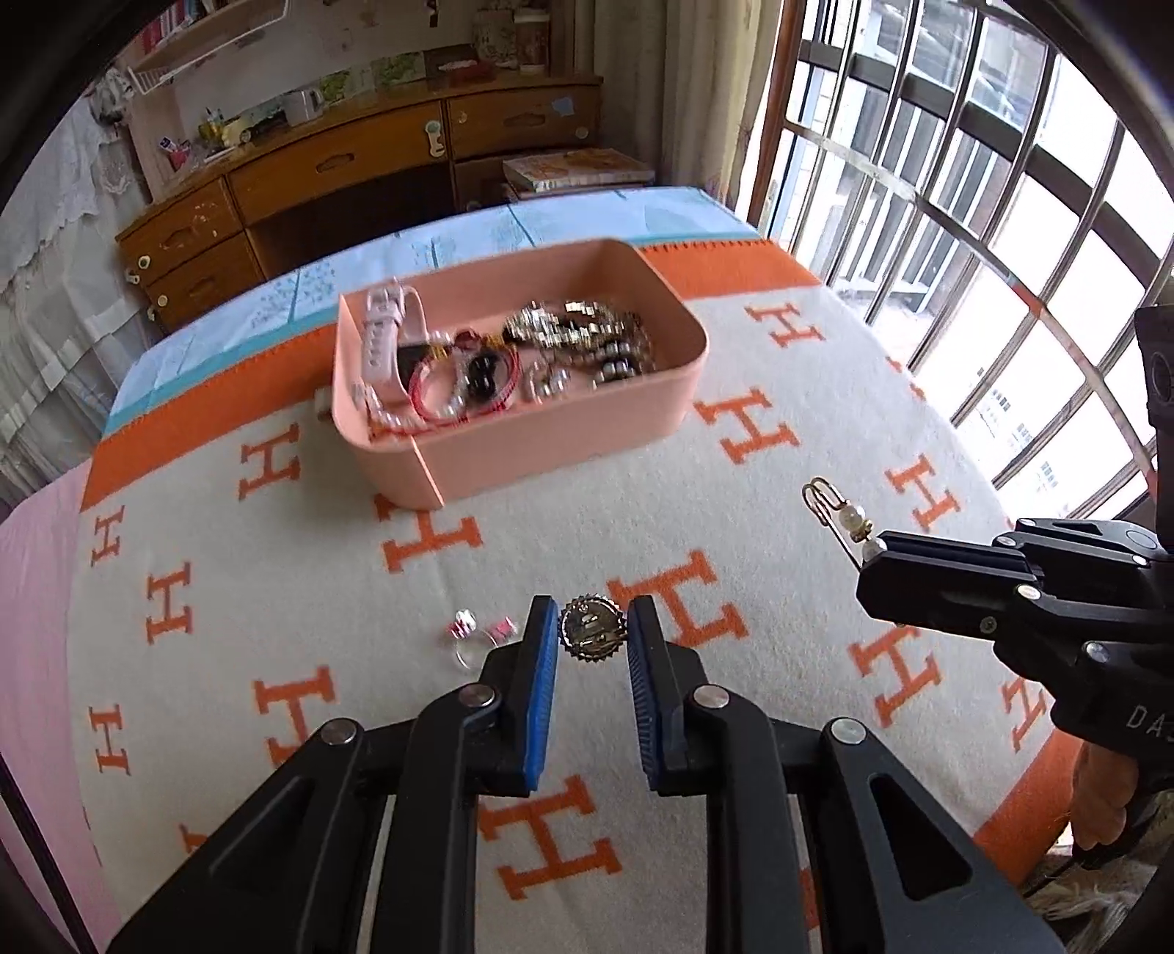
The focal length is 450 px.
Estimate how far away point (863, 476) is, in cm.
21.7
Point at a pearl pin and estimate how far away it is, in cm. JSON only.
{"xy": [850, 518], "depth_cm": 11.0}
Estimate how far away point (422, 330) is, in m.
0.24
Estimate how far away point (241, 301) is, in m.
0.31
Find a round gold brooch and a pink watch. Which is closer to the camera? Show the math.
Round gold brooch: pixel (592, 633), depth ≈ 12.6 cm
Pink watch: pixel (389, 323), depth ≈ 19.3 cm
Depths: 12.6 < 19.3
Answer: round gold brooch
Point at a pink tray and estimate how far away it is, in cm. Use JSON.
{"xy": [528, 456], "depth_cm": 19.7}
